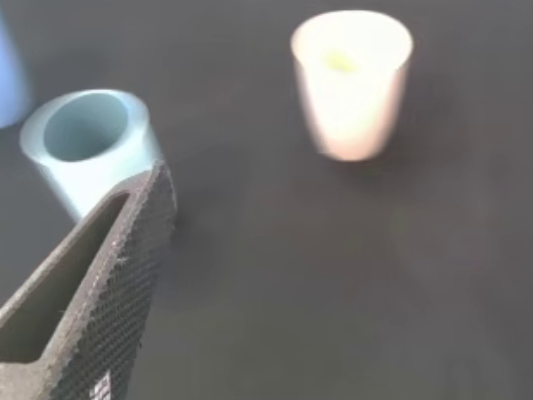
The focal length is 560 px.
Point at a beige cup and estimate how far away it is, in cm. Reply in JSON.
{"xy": [349, 43], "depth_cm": 44.8}
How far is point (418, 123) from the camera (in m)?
0.512
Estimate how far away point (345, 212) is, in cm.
45.2
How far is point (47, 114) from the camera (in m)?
0.382
